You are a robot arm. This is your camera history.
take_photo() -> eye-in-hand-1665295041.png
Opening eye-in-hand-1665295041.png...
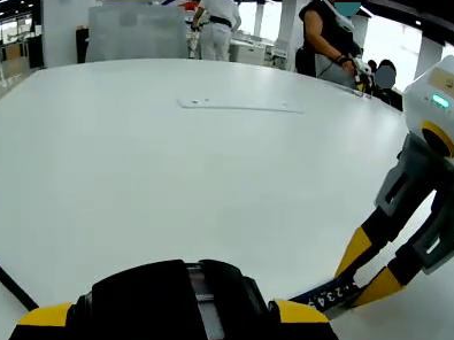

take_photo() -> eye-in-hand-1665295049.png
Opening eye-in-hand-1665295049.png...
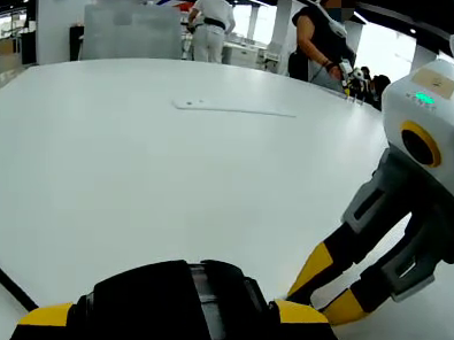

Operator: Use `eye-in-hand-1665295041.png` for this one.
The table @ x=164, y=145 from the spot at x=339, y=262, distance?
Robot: 258 mm or so.
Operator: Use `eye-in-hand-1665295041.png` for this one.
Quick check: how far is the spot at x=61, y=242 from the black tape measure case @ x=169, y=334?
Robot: Somewhere around 159 mm.
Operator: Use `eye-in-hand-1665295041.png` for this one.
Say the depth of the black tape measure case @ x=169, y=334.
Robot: 59 mm or so.
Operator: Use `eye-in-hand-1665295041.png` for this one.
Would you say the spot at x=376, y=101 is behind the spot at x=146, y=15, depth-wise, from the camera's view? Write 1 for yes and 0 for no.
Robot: 1
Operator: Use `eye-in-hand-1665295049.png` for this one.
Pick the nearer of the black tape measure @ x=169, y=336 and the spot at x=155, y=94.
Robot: The black tape measure @ x=169, y=336 is nearer.
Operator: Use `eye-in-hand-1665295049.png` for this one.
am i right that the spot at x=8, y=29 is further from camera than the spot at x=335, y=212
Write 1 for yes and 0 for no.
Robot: 1
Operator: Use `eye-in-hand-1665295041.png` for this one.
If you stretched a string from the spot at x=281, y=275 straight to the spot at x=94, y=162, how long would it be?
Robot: The distance is about 240 mm.
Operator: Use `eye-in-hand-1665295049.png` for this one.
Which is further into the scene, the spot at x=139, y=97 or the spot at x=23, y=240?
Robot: I'd go with the spot at x=139, y=97.
